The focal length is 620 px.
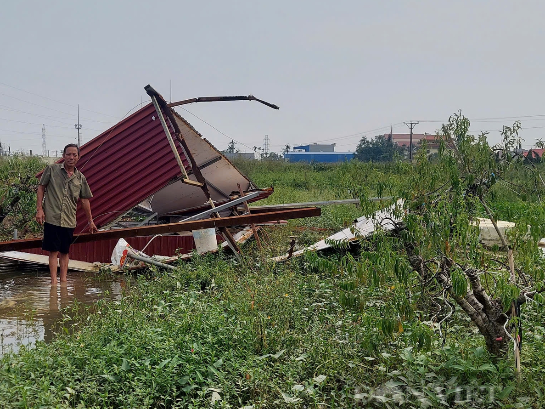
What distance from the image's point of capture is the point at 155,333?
13.9 ft

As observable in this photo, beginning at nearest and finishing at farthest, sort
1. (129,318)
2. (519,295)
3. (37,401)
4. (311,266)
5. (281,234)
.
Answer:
(37,401), (519,295), (129,318), (311,266), (281,234)

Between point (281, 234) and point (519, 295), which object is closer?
point (519, 295)

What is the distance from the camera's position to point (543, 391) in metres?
3.70

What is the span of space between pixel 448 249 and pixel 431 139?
910 millimetres

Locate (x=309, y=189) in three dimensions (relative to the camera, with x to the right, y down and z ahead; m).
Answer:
(1.42, -0.59, 24.47)

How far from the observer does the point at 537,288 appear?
391 cm

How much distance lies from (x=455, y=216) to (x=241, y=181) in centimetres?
834

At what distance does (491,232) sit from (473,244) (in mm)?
6873

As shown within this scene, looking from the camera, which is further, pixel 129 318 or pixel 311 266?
pixel 311 266

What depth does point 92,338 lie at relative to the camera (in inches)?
173

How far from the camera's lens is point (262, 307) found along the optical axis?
547 centimetres

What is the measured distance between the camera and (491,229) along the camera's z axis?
1023cm

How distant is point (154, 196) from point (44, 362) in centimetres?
813

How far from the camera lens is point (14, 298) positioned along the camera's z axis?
22.5 feet

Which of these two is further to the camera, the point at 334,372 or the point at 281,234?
the point at 281,234

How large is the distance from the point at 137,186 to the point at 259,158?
1234 inches

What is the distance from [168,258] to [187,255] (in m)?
0.28

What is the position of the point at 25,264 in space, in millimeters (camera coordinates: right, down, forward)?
(-3837, 922, 9391)

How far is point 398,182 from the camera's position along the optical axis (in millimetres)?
4672

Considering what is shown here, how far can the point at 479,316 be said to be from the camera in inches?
156

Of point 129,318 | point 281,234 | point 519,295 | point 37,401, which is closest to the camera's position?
point 37,401

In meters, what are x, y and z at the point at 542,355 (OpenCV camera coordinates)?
(1.72, 0.97, 4.11)
